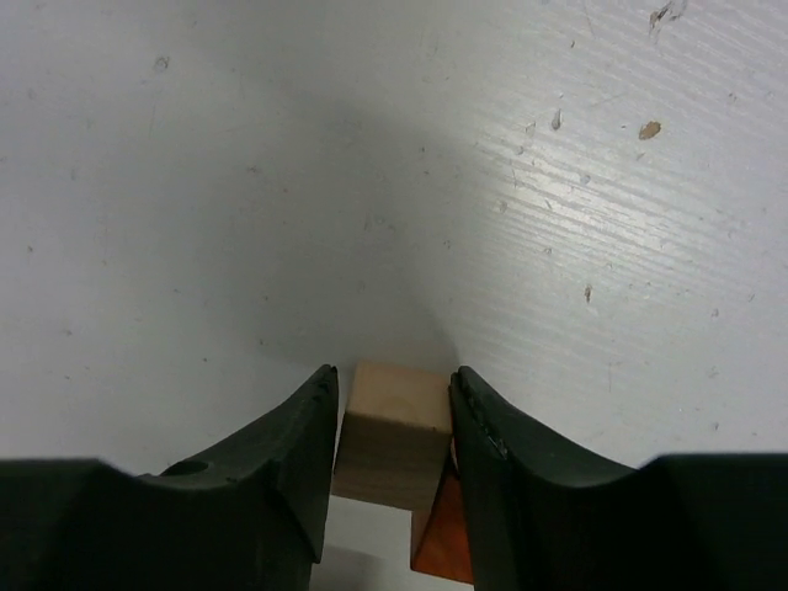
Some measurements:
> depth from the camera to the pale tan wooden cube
5.1 inches
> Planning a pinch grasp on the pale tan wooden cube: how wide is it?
1.1 inches
